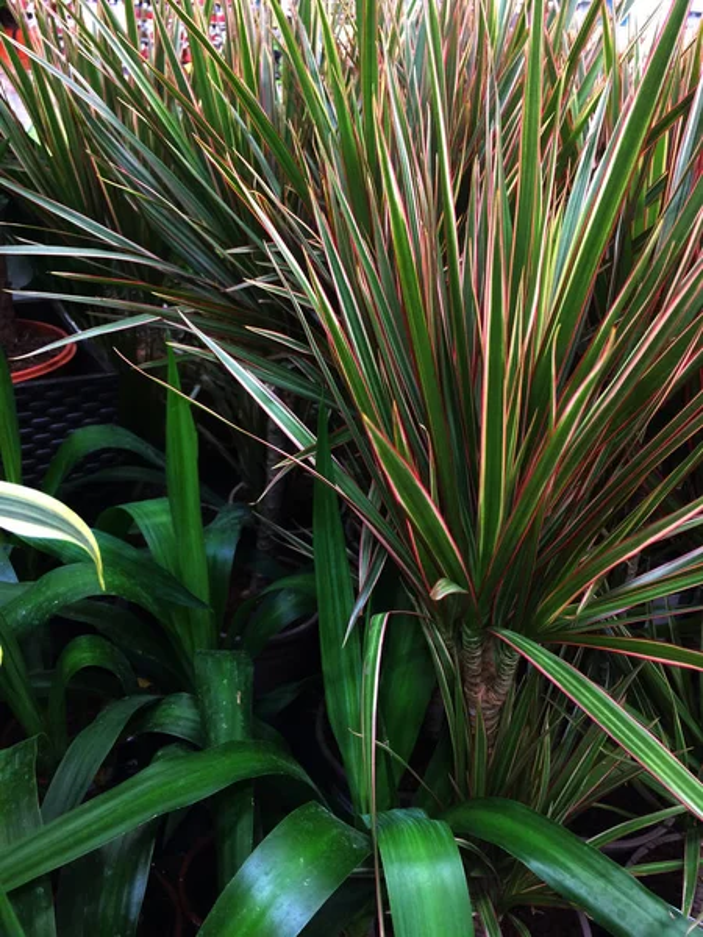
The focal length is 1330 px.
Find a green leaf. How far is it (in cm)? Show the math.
Location: (335, 620)
Endpoints: (322, 414), (356, 805)
Apparent size = √((356 - 322)² + (805 - 414)²) = 392 px
Actual size ≈ 31.1 cm
Distance from the camera = focal length × actual size / apparent size = 1330 × 31.1 / 392 = 105.5 cm
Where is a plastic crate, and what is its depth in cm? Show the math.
Location: (63, 400)
Endpoints: (36, 484), (64, 309)
Apparent size = √((64 - 36)² + (484 - 309)²) = 177 px
Actual size ≈ 21.7 cm
Distance from the camera = focal length × actual size / apparent size = 1330 × 21.7 / 177 = 163.1 cm
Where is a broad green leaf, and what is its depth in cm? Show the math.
Location: (227, 726)
Endpoints: (221, 651), (224, 886)
Apparent size = √((224 - 221)² + (886 - 651)²) = 235 px
Actual size ≈ 18.8 cm
Distance from the camera = focal length × actual size / apparent size = 1330 × 18.8 / 235 = 106.4 cm
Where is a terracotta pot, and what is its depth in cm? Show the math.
Location: (52, 358)
Endpoints: (28, 380), (55, 325)
Apparent size = √((55 - 28)² + (380 - 325)²) = 61 px
Actual size ≈ 7.7 cm
Distance from the camera = focal length × actual size / apparent size = 1330 × 7.7 / 61 = 167.9 cm
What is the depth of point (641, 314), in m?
0.949
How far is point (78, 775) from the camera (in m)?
1.052
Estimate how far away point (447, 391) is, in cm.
97.4
